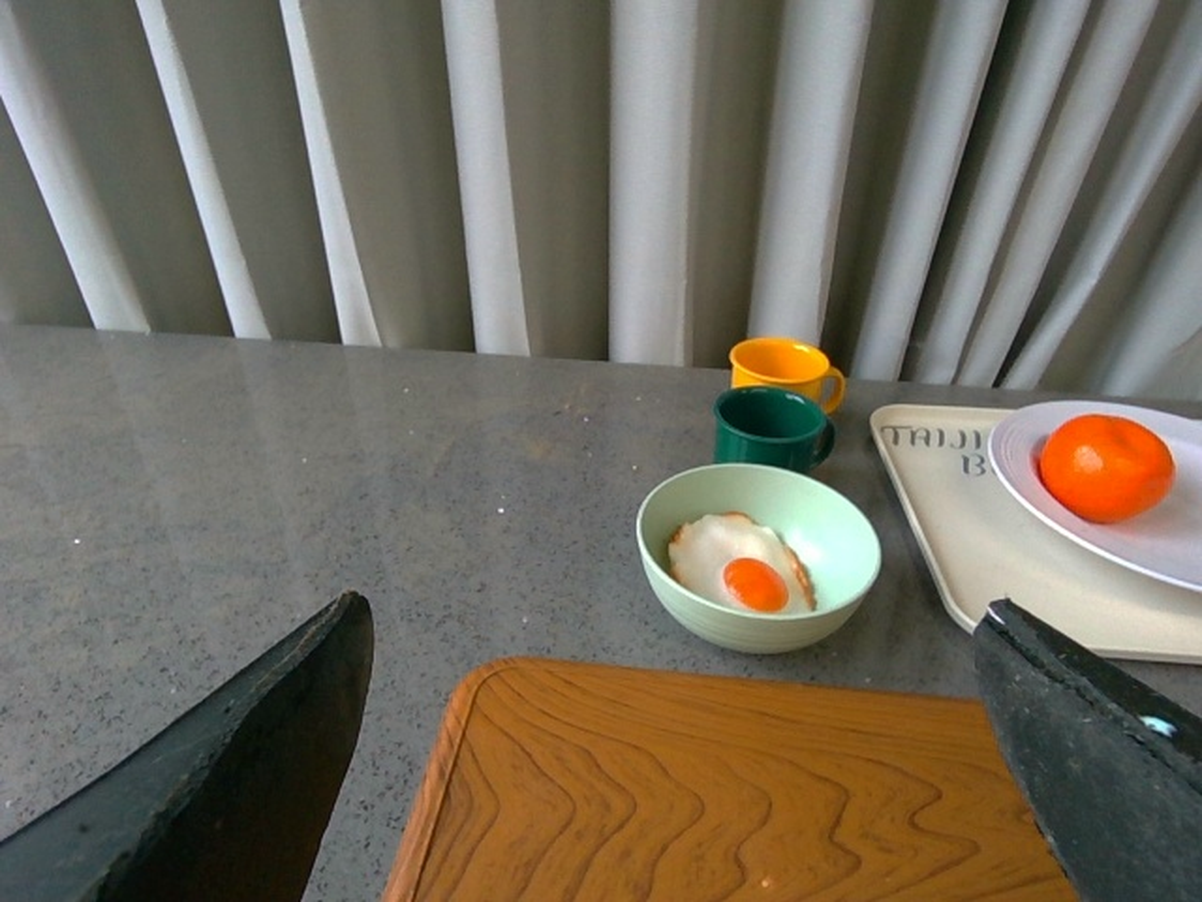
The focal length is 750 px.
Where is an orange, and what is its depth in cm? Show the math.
Location: (1109, 468)
Edges: (1066, 506), (1145, 428)
Size in the image = √((1145 − 1066)² + (506 − 428)²) = 111 px
True size ≈ 6.8 cm
Depth = focal length × true size ÷ size in the image = 750 × 6.8 ÷ 111 = 45.9 cm
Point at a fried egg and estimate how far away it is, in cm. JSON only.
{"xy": [727, 559], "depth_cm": 42.2}
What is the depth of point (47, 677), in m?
0.381
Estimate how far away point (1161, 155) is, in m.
0.541
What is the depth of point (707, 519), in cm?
44.7
